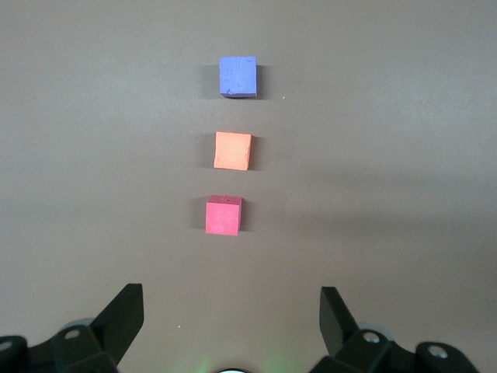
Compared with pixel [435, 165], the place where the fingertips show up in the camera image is lower.
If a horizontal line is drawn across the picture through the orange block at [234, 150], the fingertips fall below it.
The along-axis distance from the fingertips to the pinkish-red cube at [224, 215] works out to 38.1 cm.
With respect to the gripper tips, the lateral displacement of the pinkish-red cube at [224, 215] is 3.9 cm to the left.
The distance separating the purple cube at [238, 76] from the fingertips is 41.7 cm.
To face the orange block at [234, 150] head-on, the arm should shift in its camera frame up.
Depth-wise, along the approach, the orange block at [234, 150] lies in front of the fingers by 36.7 cm.
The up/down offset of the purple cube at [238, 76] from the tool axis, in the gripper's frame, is 22.0 cm up.
